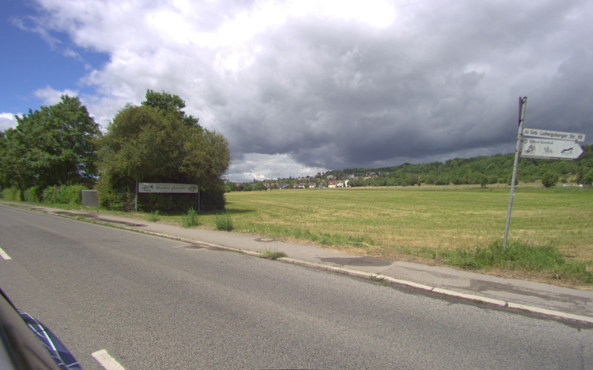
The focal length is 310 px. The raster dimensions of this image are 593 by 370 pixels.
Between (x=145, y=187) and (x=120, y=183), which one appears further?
(x=120, y=183)

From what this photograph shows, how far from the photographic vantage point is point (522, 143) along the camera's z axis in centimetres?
639

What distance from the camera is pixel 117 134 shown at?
2205 centimetres

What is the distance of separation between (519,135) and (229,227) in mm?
9343

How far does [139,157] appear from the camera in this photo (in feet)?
69.7

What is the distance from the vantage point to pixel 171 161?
23.0 m

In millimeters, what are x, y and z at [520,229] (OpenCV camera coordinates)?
(8928, 1719, 12009)

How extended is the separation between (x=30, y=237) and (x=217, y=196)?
17.2 meters

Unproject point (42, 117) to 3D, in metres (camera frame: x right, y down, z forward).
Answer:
(-33.67, -8.78, 41.58)

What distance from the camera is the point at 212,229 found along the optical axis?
12.6m

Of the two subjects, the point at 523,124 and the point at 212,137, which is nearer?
the point at 523,124

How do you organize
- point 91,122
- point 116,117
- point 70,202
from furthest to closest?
1. point 91,122
2. point 70,202
3. point 116,117

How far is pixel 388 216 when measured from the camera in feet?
74.0

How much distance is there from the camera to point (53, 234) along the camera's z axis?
11.7m

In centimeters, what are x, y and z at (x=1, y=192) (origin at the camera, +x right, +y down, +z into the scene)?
(-6530, 185, 6925)

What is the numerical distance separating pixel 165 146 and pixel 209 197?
6132 millimetres

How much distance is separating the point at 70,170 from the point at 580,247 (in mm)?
51524

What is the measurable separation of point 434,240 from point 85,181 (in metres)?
47.9

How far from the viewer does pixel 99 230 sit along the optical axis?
13354 millimetres

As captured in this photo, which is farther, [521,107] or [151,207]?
[151,207]

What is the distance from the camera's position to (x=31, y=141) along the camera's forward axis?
139ft

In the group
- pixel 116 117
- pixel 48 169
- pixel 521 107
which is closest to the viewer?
pixel 521 107

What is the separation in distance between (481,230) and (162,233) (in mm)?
12327
